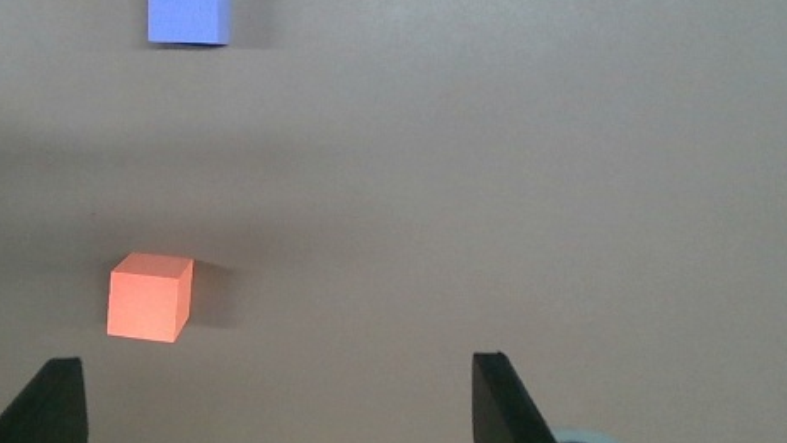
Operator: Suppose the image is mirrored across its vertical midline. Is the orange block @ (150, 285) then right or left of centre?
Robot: Right
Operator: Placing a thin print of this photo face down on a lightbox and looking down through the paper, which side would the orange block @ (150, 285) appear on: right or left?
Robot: Right
